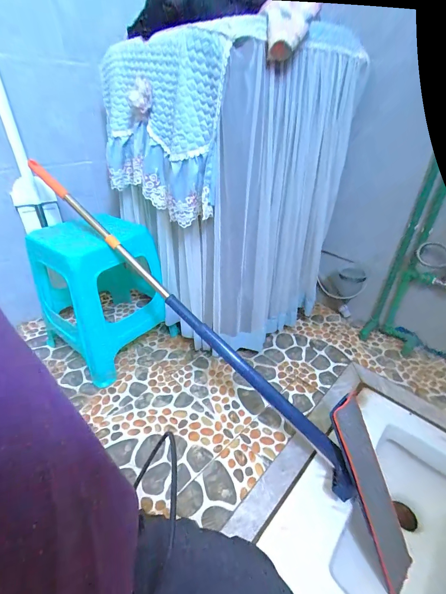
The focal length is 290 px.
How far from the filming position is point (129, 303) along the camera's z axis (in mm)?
1350

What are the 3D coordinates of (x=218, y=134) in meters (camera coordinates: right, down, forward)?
(-0.011, -0.379, 0.665)

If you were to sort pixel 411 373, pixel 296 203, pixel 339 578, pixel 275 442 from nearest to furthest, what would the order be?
pixel 339 578 < pixel 275 442 < pixel 296 203 < pixel 411 373

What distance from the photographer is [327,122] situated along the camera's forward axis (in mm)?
872

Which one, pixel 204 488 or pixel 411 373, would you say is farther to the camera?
pixel 411 373

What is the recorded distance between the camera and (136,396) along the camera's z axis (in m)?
0.913

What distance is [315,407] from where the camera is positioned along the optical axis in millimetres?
894

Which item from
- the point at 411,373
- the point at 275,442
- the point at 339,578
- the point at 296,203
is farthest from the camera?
the point at 411,373

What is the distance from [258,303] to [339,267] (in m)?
0.435

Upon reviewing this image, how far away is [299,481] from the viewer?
707mm

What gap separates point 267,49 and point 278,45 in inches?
1.34

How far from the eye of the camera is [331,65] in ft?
2.580

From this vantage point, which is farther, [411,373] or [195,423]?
[411,373]

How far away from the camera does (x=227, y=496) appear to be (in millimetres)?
676

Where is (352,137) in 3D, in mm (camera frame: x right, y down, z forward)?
(437, -541, 965)

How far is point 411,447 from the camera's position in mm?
851

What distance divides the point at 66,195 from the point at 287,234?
68.5cm

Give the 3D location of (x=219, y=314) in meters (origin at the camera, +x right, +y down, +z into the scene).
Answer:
(-0.011, 0.061, 0.971)

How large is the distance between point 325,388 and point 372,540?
1.273 feet

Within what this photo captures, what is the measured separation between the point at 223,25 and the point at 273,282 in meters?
0.674

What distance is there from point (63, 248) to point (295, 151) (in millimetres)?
720

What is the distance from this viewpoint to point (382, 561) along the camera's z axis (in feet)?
2.176

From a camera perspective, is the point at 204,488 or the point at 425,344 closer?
the point at 204,488
